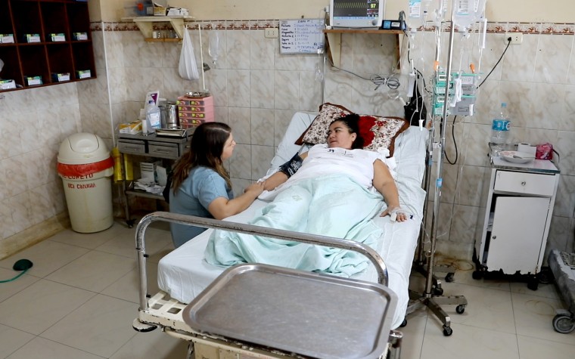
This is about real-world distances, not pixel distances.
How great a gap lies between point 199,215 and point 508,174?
5.80 feet

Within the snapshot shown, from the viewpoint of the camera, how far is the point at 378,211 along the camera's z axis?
2500 millimetres

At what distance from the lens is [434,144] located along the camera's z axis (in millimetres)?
2596

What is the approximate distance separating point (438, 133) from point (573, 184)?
0.88 m

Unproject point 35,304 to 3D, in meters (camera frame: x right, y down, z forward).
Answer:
(-1.47, 0.73, 2.88)

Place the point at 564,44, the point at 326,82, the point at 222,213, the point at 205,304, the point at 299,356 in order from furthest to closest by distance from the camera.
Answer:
the point at 326,82, the point at 564,44, the point at 222,213, the point at 205,304, the point at 299,356

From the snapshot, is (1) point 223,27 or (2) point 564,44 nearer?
(2) point 564,44

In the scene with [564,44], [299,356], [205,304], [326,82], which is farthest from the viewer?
[326,82]

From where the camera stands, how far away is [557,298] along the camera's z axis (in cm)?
295

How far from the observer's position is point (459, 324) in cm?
270

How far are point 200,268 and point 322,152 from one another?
1.25 meters

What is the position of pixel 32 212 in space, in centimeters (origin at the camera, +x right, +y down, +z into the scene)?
(-192, 25, 373)

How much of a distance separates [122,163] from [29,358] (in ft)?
5.85

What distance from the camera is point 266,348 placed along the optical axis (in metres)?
1.10

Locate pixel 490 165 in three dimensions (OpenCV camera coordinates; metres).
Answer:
(1.24, -0.08, 3.02)

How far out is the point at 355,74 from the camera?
3.37 m

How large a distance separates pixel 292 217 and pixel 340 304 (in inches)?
38.6

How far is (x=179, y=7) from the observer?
3.69 m

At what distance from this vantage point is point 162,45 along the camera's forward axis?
383 centimetres

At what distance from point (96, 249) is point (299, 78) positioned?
1.92m

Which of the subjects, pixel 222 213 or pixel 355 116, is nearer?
pixel 222 213

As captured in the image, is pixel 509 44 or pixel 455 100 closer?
pixel 455 100

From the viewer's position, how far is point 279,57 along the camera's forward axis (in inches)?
139
